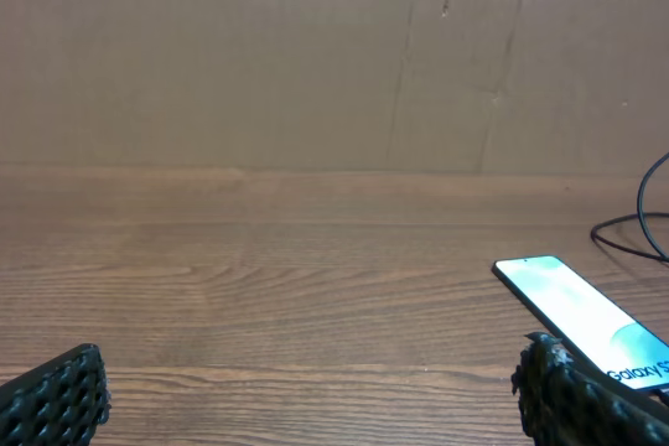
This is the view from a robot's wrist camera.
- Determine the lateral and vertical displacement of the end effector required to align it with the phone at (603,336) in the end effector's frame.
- 9.7 in right, 6.0 in down
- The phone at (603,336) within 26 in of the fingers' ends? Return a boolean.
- true
